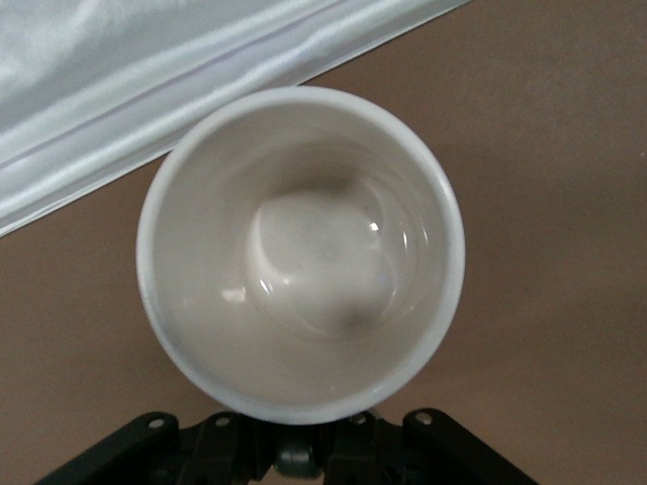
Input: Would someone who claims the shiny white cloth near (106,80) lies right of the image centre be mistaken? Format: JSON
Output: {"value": "yes"}
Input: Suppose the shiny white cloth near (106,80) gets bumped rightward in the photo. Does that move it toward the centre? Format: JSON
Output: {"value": "yes"}
